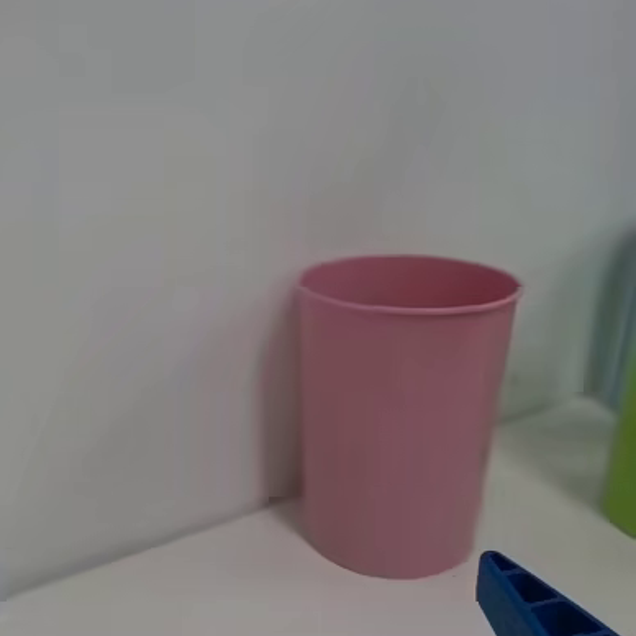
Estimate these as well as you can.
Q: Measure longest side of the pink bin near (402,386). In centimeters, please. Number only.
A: 26.7
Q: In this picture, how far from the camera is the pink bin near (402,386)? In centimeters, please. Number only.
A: 44.2
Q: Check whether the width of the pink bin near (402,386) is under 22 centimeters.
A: Yes.
